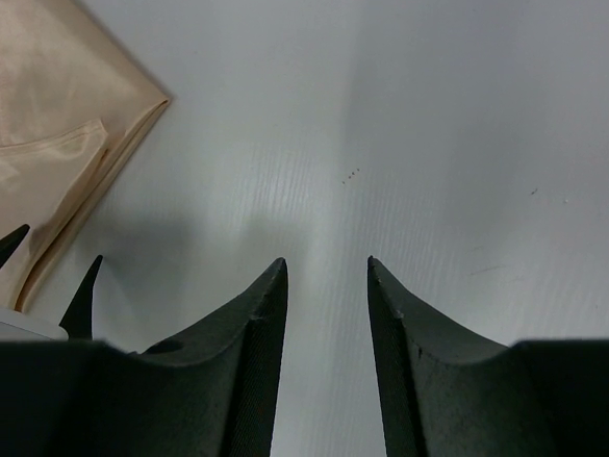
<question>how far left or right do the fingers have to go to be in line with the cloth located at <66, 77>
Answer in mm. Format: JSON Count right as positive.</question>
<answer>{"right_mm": -197}</answer>
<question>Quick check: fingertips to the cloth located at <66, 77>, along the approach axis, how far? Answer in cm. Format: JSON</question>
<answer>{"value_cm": 19.2}</answer>
